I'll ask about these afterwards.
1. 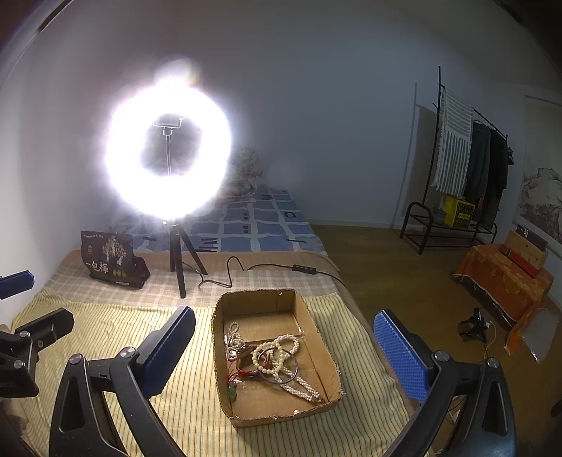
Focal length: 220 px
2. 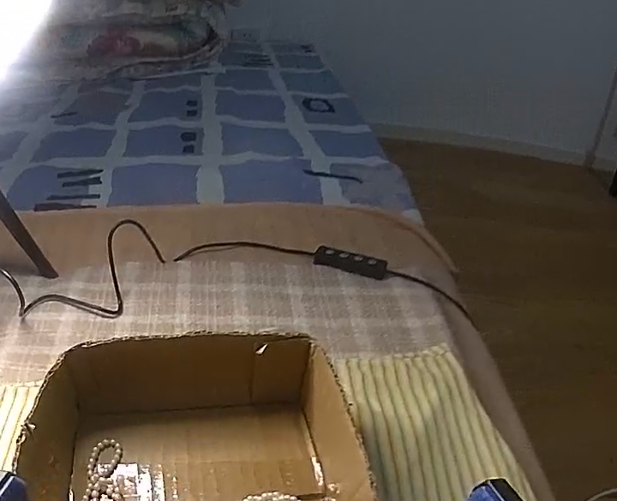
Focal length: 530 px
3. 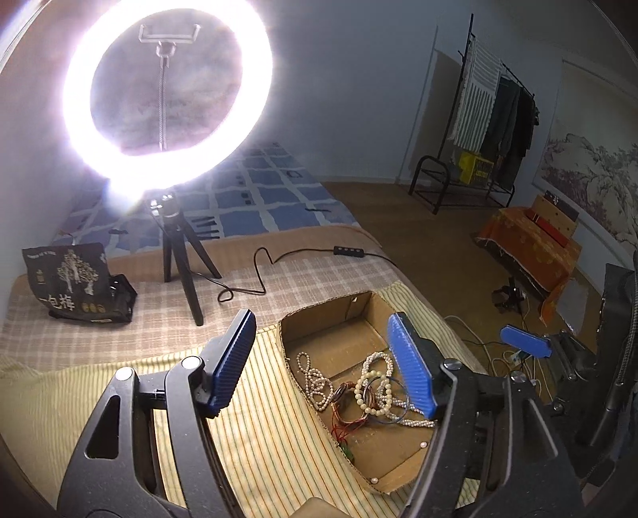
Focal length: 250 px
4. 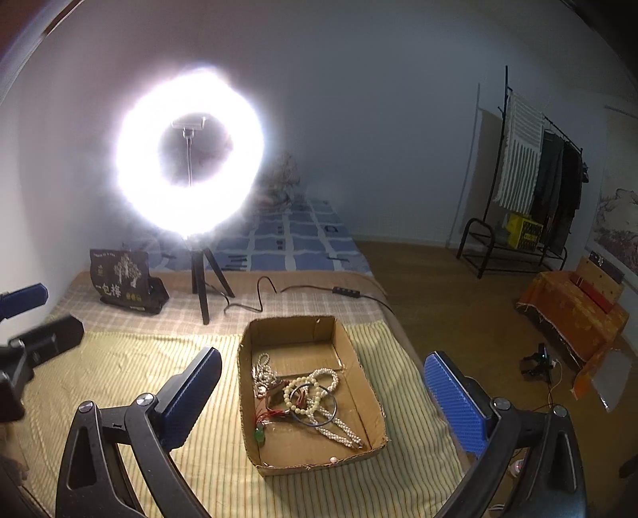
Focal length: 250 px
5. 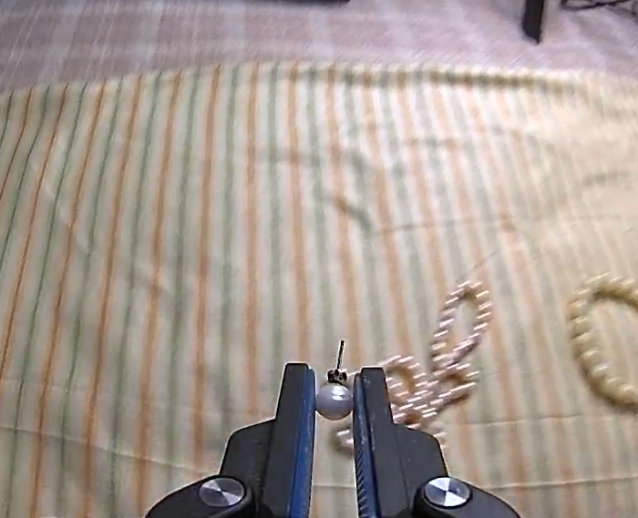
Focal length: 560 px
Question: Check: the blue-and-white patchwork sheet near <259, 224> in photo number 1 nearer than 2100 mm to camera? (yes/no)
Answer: yes

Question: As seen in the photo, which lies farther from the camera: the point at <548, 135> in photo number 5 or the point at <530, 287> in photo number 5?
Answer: the point at <548, 135> in photo number 5

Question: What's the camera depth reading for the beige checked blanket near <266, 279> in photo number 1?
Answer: ~589 mm

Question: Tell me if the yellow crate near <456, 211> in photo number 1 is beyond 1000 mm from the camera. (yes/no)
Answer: yes

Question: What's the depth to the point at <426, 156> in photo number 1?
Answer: ~1728 mm

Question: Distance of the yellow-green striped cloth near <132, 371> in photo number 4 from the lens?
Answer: ~332 mm

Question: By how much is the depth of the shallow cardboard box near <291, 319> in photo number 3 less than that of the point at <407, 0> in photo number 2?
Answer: 1190 mm

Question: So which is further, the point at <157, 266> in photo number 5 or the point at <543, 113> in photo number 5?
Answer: the point at <543, 113> in photo number 5

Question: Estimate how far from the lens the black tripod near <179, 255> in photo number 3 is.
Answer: ~318 mm

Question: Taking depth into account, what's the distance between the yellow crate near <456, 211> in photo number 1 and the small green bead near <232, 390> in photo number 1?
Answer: ~2185 mm

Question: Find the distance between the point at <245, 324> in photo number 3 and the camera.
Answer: ~105 mm

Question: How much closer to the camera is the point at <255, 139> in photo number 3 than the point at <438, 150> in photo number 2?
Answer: 305 mm

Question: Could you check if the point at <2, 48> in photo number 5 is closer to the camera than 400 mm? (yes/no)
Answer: yes

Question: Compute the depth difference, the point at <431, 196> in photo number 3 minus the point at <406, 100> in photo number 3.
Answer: ~359 mm

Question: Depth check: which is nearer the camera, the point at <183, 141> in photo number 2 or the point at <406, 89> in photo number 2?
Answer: the point at <183, 141> in photo number 2

